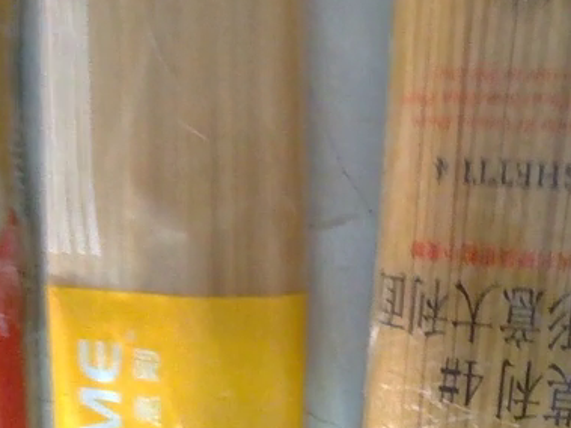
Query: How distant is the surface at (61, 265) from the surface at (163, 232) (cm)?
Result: 4 cm
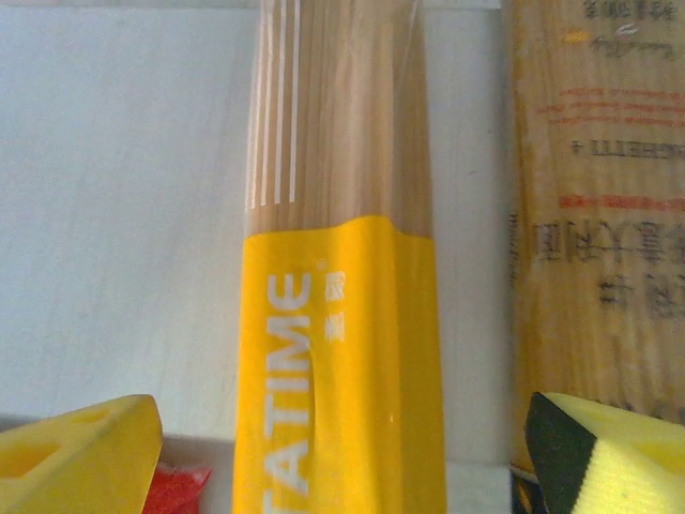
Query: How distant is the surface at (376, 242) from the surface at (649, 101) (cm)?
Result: 12 cm
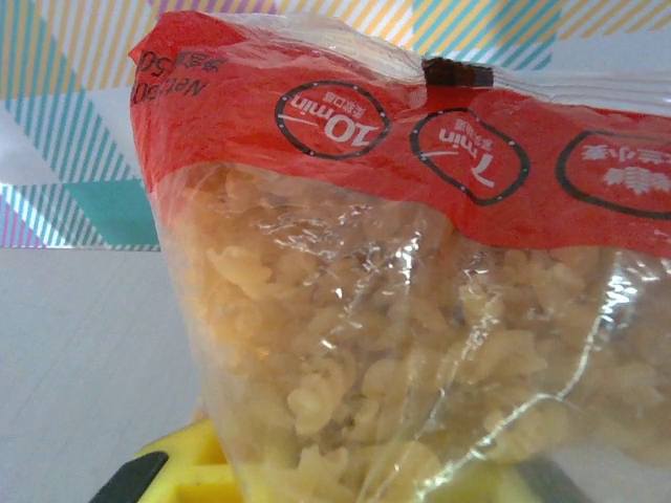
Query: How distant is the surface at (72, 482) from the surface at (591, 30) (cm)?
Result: 37 cm
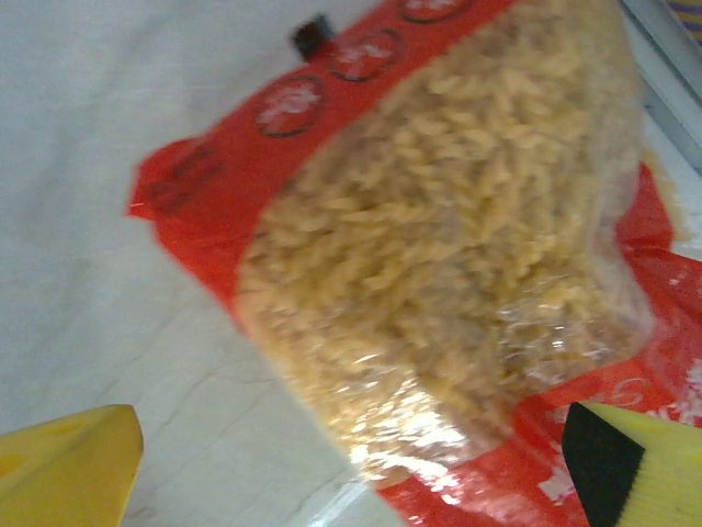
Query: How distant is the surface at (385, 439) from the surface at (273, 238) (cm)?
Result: 7 cm
